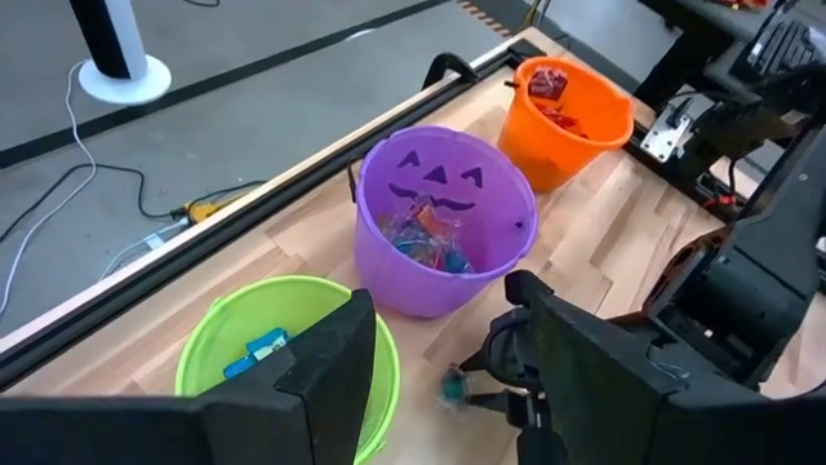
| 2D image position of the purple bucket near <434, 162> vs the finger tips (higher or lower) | higher |
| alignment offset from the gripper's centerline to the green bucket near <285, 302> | left: 0.12 metres, down: 0.11 metres |
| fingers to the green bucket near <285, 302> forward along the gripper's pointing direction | 0.21 metres |
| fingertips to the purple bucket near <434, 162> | 0.37 metres |
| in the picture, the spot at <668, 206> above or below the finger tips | above |
